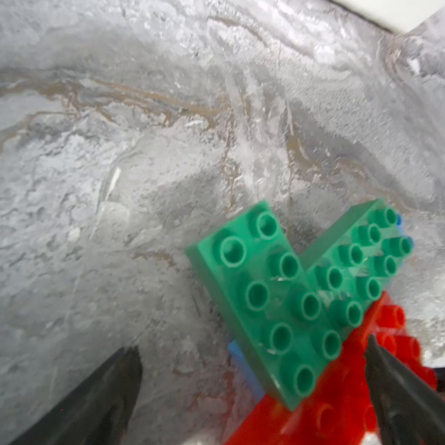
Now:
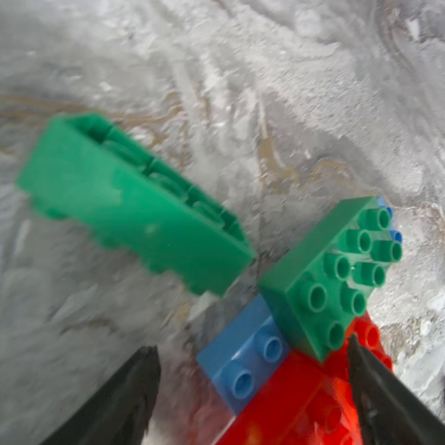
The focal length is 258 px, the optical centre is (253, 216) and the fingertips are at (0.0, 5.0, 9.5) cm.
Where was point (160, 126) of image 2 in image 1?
[214, 116]
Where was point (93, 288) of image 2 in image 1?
[159, 228]
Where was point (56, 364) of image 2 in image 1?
[128, 282]
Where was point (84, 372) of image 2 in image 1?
[147, 293]
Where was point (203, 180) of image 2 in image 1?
[244, 159]
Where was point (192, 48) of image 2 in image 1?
[237, 65]
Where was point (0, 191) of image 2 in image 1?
[104, 145]
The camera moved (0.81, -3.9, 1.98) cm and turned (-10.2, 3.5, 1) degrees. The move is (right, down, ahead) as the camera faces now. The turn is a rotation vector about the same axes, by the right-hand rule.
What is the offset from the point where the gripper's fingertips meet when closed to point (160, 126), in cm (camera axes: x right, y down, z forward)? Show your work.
In image 1: (214, 116)
Lens distortion: small
With the camera's turn undone = (214, 116) rotated by (10.2, -3.5, -1) degrees = (191, 58)
Disparity in y = 58 − 126 = -68 px
Pixels from centre = 58 − 216 = -158 px
Depth = (focal length × move down − pixels from centre × move ahead) / disparity = (258 × (-3.9) − (-158) × 1.98) / (-68) = (-1006.2 − (-312.84)) / (-68) = -693.36 / (-68) = 10.2 cm
Right of the camera ≈ -3.6 cm
Down from the camera ≈ -3.3 cm
Offset = (right, down, depth) − fingertips = (-3.6, -3.3, 10.2) − (0.0, 5.0, 9.5) = (-3.6, -8.3, 0.7) cm
Would closing now pinch that exact spot? no
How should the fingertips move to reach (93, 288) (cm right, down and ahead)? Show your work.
In image 1: (159, 228)
Lens distortion: small
With the camera's turn undone = (159, 228) rotated by (10.2, -3.5, -1) degrees = (140, 183)
Disparity in y = 183 − 288 = -105 px
Pixels from centre = 183 − 216 = -33 px
Depth = (focal length × move down − pixels from centre × move ahead) / disparity = (258 × (-3.9) − (-33) × 1.98) / (-105) = (-1006.2 − (-65.34)) / (-105) = -940.86 / (-105) = 9.0 cm
Right of the camera = (x − centre x) × depth / focal length = (93 − 253) × 9.0 / 258 = -5.6 cm
Down from the camera = (y − centre y) × depth / focal length = (288 − 216) × 9.0 / 258 = 2.5 cm
Offset = (right, down, depth) − fingertips = (-5.6, 2.5, 9.0) − (0.0, 5.0, 9.5) = (-5.6, -2.5, -0.5) cm
Would closing now pinch that exact spot? no
